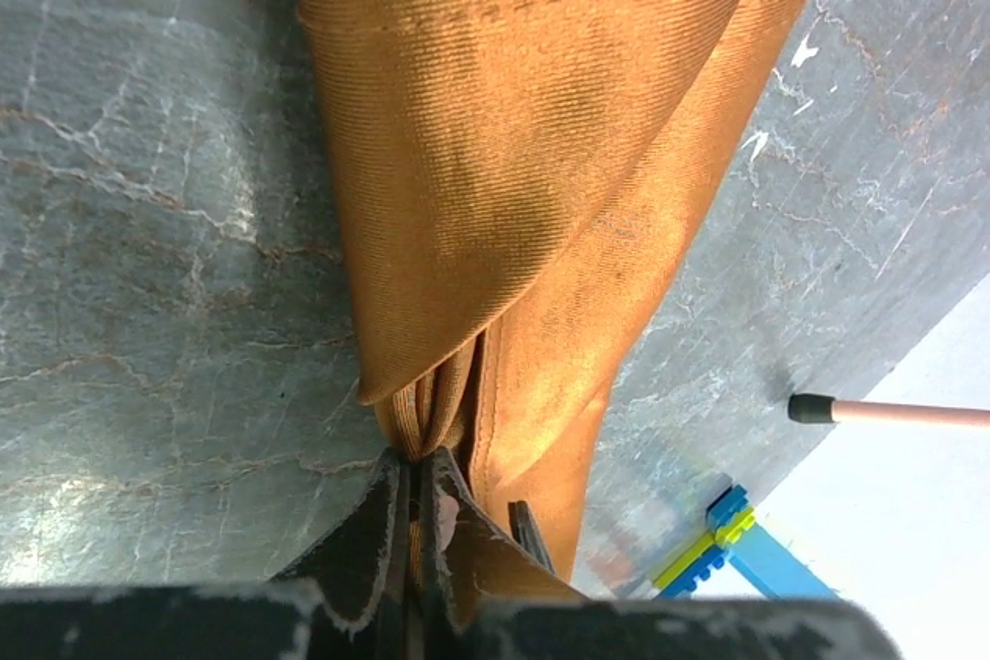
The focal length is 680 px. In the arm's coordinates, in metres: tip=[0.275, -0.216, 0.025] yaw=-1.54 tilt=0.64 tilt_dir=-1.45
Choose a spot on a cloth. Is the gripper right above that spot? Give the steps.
Cloth: at (536, 120)
Where the gripper would land: (371, 412)
Error right in the image ≈ 0.021 m
Error up in the image ≈ 0.072 m
Image right, in the arm's axes = (cos(yaw), sin(yaw)) = (cos(-1.54), sin(-1.54)) = (0.031, -1.000)
Image up, in the arm's axes = (-sin(yaw), cos(yaw)) = (1.000, 0.031)
Move = error right × image right + error up × image up = 0.021 × (0.031, -1.000) + 0.072 × (1.000, 0.031) = (0.073, -0.019) m
New position = tip + move = (0.275, -0.216) + (0.073, -0.019) = (0.348, -0.235) m
Length of the move = √(0.073² + (-0.019)²) = 0.075 m
Lined up (within 0.02 m)? 0.075 ≥ 0.02, so no
